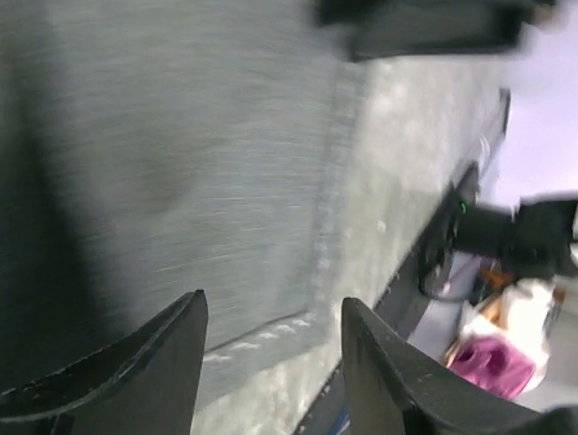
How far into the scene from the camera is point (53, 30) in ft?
0.46

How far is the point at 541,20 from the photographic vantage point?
220 mm

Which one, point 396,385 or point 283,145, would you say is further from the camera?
point 283,145

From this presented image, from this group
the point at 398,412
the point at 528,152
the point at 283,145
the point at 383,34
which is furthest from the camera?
the point at 528,152

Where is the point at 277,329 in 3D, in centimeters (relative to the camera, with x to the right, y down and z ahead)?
(-0.7, 6.4, 28.8)

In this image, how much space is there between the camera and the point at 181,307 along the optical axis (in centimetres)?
12.6

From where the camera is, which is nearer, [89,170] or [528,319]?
[89,170]

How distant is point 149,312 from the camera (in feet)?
0.64

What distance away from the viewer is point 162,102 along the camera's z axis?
0.18 m

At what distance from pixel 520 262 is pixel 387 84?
0.28 m

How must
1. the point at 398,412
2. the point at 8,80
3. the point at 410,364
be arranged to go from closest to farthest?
the point at 398,412 < the point at 410,364 < the point at 8,80

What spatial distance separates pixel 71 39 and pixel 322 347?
0.27 metres

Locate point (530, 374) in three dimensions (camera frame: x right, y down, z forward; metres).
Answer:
(0.408, 0.265, 0.832)

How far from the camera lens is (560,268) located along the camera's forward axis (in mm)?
510

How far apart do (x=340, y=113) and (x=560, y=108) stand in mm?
583

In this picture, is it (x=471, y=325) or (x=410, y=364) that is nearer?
(x=410, y=364)

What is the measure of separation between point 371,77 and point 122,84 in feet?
0.67

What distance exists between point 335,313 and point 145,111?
0.767 ft

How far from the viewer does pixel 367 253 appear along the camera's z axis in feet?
1.30

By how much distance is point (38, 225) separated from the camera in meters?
0.15

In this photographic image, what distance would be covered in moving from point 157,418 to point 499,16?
21.4 centimetres

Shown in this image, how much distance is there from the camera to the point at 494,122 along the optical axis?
0.72m

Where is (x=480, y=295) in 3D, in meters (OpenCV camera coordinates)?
(0.330, 0.135, 0.861)
